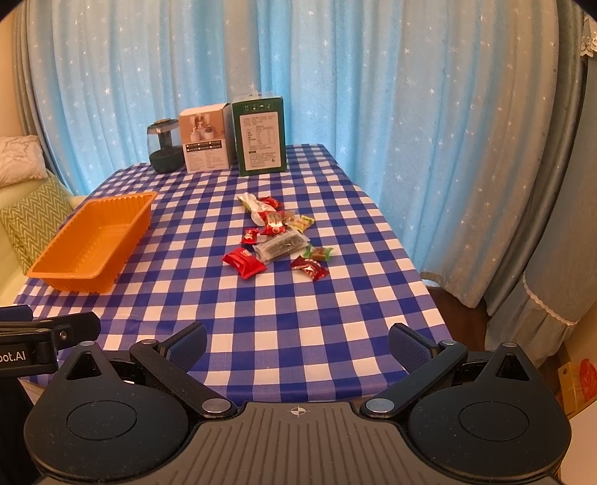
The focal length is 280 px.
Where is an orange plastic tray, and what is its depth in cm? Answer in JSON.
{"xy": [88, 253], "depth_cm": 47.6}
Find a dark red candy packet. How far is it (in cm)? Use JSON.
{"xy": [247, 265], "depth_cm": 41.4}
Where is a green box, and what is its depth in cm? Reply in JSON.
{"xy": [258, 115], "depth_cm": 61.4}
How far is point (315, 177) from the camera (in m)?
0.67
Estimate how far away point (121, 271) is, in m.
0.43
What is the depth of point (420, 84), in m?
0.74
